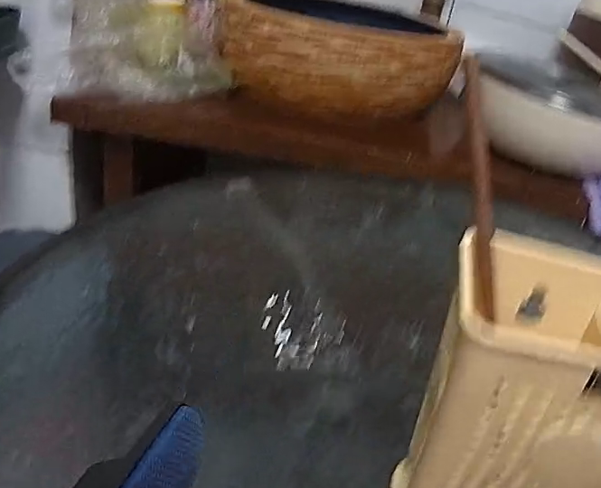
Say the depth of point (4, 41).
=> That's 669mm.
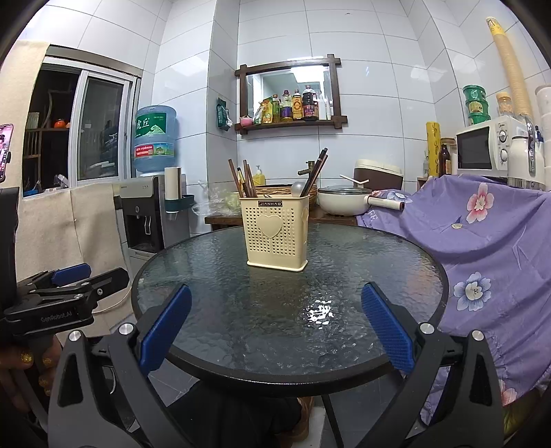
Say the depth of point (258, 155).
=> That's 1453mm.
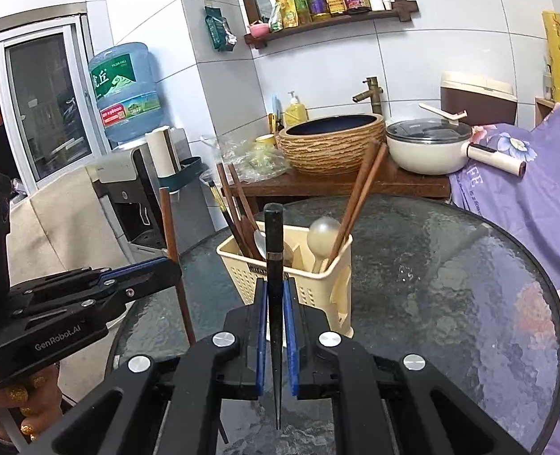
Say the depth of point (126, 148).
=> That's 883mm.
